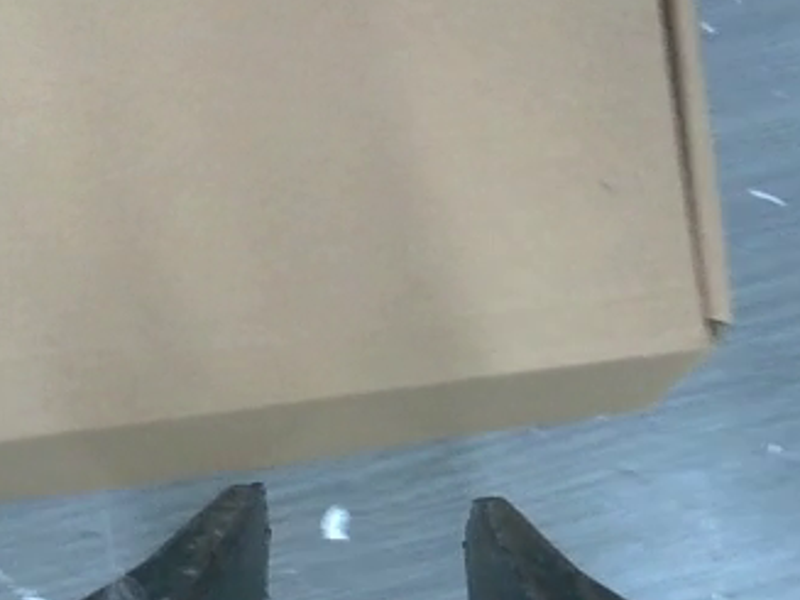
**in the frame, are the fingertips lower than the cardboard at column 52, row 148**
Yes.

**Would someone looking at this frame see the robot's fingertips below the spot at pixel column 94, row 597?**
No.

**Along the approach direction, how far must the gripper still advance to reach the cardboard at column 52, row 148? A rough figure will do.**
8 centimetres.

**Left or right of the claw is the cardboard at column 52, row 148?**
Left.

